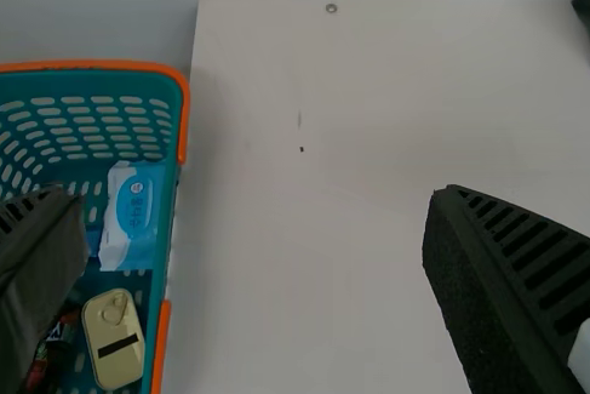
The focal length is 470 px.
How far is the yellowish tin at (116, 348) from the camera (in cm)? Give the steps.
Physical size ~ 9.9 cm
Endpoints: (104, 293), (125, 385)
Size in pixels = sqrt((125 - 104)**2 + (385 - 293)**2) = 94 px
Distance = focal length * physical size / size in pixels = 470 * 9.9 / 94 = 49.5 cm
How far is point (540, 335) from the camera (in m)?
0.072
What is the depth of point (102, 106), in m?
0.550
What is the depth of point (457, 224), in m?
0.098
